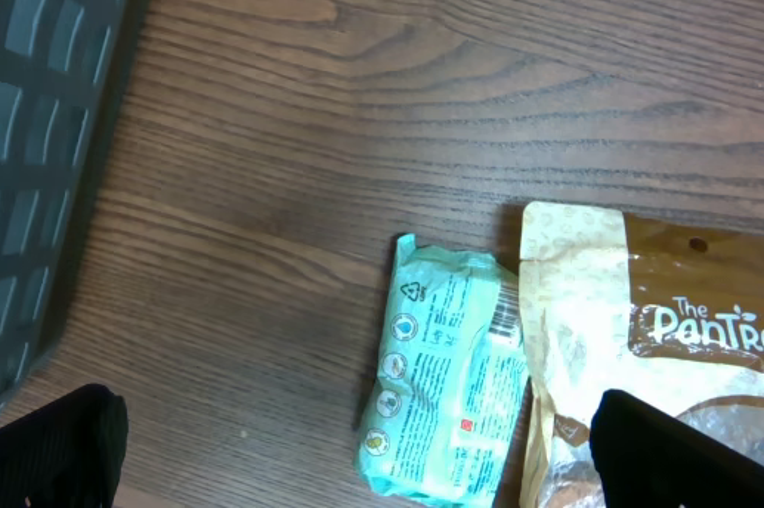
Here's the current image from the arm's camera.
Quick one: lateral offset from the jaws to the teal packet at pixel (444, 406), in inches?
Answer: 1.7 inches to the right
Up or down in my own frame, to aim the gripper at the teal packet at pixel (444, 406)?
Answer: down
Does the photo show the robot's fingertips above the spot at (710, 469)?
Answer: yes
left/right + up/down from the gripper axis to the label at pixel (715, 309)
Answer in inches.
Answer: 5.9 inches to the right / 1.5 inches down
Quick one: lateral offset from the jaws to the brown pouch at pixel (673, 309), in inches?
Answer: 5.3 inches to the right
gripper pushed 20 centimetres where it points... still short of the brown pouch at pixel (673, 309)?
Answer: no
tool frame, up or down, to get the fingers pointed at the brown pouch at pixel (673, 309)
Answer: down
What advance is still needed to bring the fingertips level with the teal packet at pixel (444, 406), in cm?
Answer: 9.9 centimetres
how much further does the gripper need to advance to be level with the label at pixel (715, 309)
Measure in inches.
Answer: 3.7 inches
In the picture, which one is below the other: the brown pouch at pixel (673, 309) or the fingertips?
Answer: the fingertips
